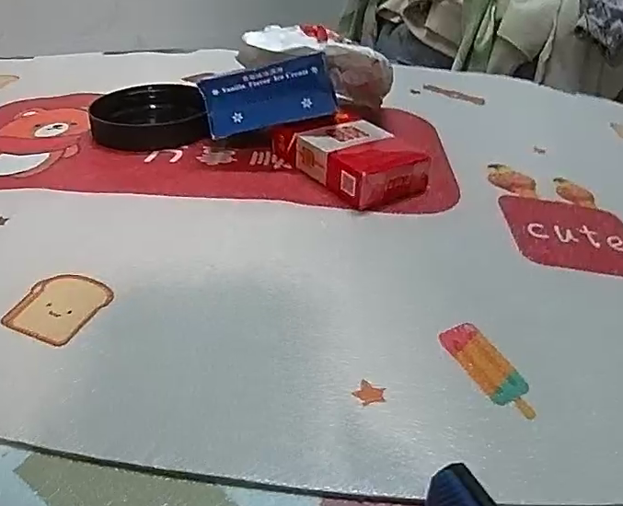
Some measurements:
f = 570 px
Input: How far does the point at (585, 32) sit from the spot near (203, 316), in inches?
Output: 29.0
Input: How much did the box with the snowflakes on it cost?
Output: I can't tell the price of that box from the photo.
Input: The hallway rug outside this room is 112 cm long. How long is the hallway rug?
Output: 112 cm
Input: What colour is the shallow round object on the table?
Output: The shallow round object is black.
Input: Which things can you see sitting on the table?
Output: I can see a black round lid or dish, a blue box, red and white packaging, and a crumpled, whitish plastic bag.
